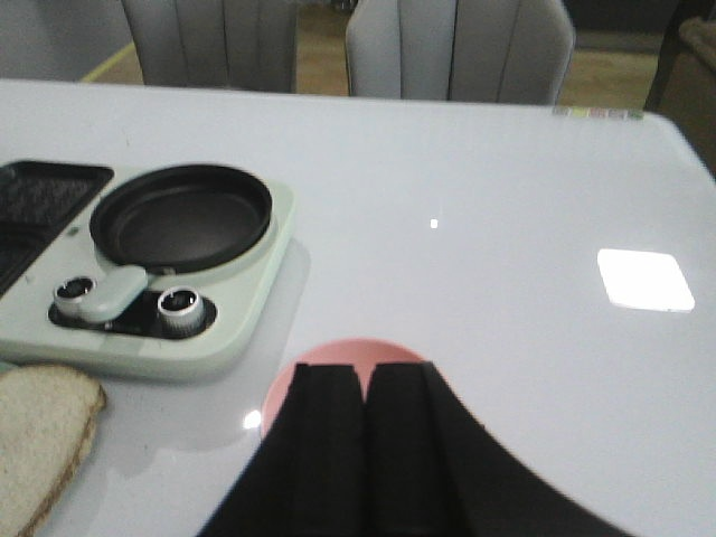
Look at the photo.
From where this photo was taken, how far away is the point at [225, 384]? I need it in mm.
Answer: 465
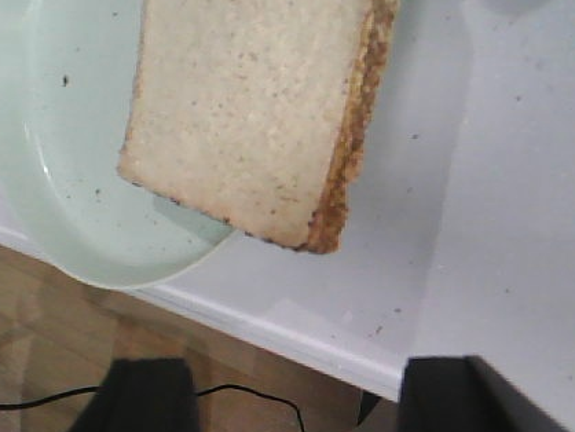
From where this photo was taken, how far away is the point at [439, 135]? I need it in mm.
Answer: 207
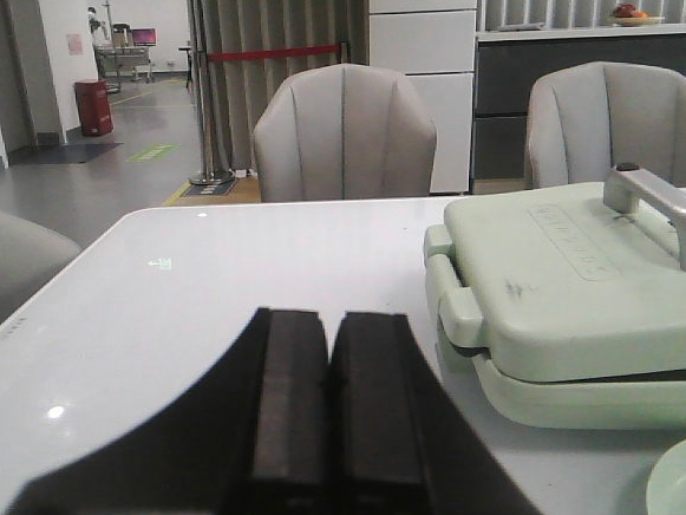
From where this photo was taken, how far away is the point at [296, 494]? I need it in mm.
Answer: 74
